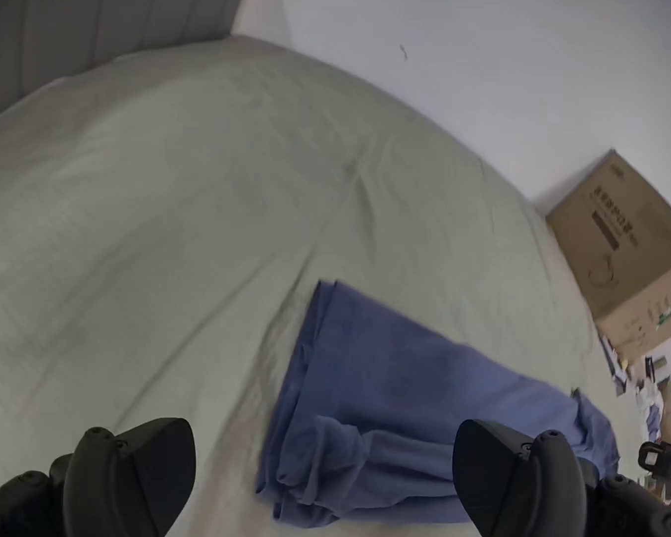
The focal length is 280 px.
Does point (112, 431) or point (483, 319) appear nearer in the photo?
point (112, 431)

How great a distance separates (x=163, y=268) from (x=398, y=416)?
0.202 metres

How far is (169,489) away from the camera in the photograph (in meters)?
0.057

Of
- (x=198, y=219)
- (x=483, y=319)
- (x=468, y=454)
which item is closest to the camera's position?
(x=468, y=454)

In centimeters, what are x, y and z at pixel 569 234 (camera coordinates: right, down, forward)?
(97.7, -16.5, 91.6)

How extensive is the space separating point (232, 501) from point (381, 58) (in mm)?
1129

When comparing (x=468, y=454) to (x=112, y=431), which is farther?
(x=112, y=431)

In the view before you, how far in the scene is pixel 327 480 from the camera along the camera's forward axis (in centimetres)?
13.6

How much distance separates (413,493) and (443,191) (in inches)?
18.76

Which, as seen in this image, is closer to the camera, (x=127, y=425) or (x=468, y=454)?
(x=468, y=454)

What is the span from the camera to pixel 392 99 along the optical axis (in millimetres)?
845

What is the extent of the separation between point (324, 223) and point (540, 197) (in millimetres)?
1230

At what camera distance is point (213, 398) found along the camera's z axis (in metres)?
0.142

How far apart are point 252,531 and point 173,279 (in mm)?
169

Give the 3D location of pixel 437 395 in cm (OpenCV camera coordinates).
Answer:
(8.8, 10.7, 21.5)

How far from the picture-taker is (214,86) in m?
0.379

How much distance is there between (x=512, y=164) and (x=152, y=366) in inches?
50.23

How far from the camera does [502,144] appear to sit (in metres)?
0.925

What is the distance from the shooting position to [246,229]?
23.0cm

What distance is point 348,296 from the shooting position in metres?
0.235

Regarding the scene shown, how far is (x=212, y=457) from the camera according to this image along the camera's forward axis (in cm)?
12.1

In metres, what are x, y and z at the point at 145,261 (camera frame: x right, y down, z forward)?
(-0.135, -0.008, 0.172)

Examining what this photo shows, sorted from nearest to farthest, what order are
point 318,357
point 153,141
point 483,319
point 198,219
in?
point 318,357 < point 198,219 < point 153,141 < point 483,319
